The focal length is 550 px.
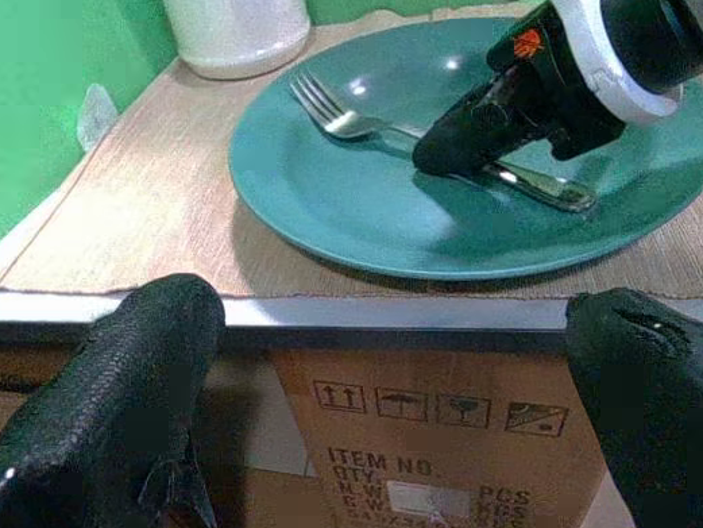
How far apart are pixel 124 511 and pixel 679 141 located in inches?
10.04

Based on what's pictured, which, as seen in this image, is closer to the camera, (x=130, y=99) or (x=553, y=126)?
(x=553, y=126)

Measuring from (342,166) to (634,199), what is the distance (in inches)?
5.48

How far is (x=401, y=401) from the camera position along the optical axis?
50.4 cm

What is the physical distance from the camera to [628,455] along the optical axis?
0.080 m

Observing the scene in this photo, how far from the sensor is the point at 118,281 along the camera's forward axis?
10.23 inches

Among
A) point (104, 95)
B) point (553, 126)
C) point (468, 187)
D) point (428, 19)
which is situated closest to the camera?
point (553, 126)

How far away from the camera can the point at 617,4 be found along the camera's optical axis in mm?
169

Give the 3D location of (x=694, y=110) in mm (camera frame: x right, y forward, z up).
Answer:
(151, 241, 68)

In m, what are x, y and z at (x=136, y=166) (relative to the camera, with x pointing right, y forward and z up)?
(-0.130, 0.329, 0.059)

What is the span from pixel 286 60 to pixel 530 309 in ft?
0.927

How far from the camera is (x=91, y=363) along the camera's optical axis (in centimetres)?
6.7

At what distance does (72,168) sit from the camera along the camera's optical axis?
1.109 feet

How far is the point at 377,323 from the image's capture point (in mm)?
221

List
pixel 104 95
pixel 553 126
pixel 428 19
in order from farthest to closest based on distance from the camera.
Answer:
pixel 428 19 → pixel 104 95 → pixel 553 126

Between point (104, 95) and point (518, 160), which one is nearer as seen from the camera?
point (518, 160)

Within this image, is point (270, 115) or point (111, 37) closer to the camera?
point (270, 115)

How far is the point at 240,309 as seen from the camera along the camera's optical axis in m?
0.235

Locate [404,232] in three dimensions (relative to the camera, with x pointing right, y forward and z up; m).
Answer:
(0.023, 0.245, 0.014)

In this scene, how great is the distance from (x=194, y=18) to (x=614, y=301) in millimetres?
366

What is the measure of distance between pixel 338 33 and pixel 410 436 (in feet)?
1.252

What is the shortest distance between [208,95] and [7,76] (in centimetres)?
12.6

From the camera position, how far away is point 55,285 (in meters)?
0.265
